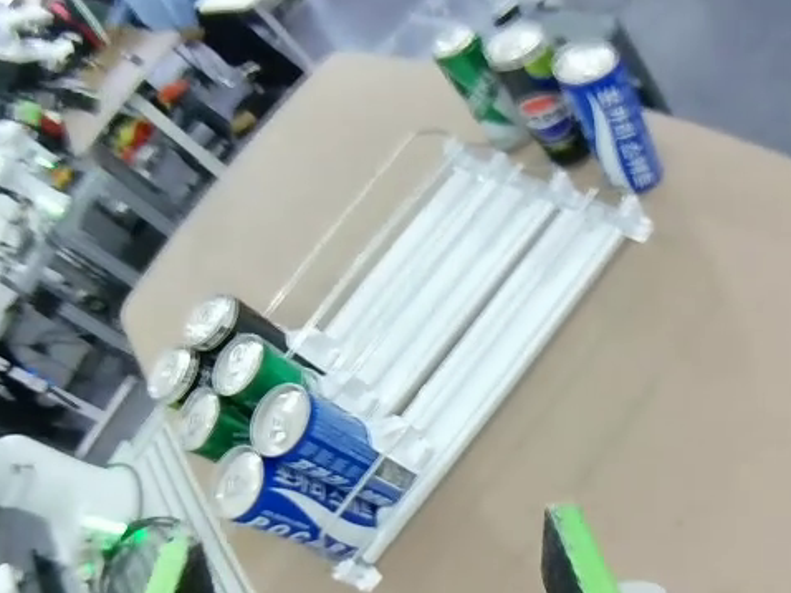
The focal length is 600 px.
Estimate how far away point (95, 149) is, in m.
2.108
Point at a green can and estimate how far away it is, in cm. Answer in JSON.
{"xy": [457, 47], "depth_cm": 49.1}
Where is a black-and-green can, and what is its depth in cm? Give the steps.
Position in the image: (250, 366)
Opposite edges: (240, 408), (277, 352)
Apparent size = √((277 − 240)² + (408 − 352)²) = 67 px
Real size ≈ 5.1 cm
Depth = focal length × real size ÷ apparent size = 600 × 5.1 ÷ 67 = 45.7 cm
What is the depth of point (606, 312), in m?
0.456
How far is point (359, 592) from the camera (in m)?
0.468
